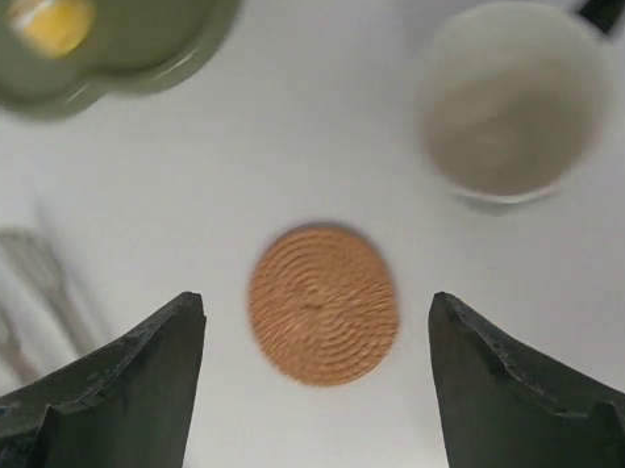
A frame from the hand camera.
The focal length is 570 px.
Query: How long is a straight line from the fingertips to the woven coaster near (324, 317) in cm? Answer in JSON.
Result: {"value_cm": 20.4}
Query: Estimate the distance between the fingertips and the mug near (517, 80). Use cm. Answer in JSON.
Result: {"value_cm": 16.6}
